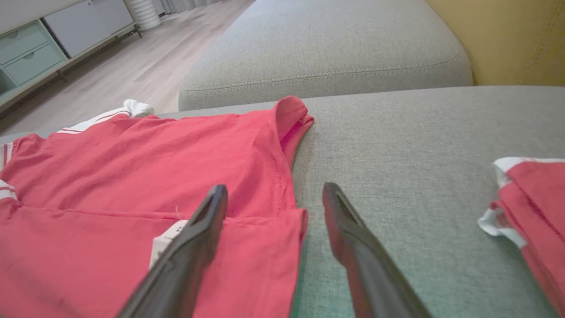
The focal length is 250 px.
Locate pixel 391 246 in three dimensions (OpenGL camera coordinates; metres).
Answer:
(0.061, -0.049, -0.138)

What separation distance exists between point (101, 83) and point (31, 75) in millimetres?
465

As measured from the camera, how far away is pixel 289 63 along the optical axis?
0.444 m

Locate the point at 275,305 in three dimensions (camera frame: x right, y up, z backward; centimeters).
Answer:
(-0.3, -6.8, -11.0)

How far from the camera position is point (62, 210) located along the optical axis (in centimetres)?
19.0

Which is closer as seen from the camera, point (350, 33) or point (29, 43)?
point (350, 33)

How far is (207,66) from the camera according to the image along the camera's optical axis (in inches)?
20.08

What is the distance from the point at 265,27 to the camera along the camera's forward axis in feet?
1.854

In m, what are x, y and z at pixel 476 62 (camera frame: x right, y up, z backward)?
(0.313, 0.156, -0.408)

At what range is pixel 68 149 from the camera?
0.266m

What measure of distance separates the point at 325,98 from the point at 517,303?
9.67 inches

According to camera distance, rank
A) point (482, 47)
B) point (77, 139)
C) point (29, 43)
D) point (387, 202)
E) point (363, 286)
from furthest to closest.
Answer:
point (29, 43) → point (482, 47) → point (77, 139) → point (387, 202) → point (363, 286)

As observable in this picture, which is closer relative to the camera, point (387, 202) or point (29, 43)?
point (387, 202)

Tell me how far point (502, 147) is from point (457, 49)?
0.299 metres

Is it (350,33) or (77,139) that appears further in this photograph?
(350,33)

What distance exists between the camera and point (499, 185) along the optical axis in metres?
0.146

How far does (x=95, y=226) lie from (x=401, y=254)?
0.681 ft

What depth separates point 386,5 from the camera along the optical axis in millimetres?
545

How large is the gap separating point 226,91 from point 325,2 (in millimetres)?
376

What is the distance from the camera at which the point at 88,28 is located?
2019mm

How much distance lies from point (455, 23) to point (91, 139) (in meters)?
0.641

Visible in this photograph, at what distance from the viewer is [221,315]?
0.366ft

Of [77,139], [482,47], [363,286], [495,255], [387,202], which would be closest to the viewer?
[363,286]
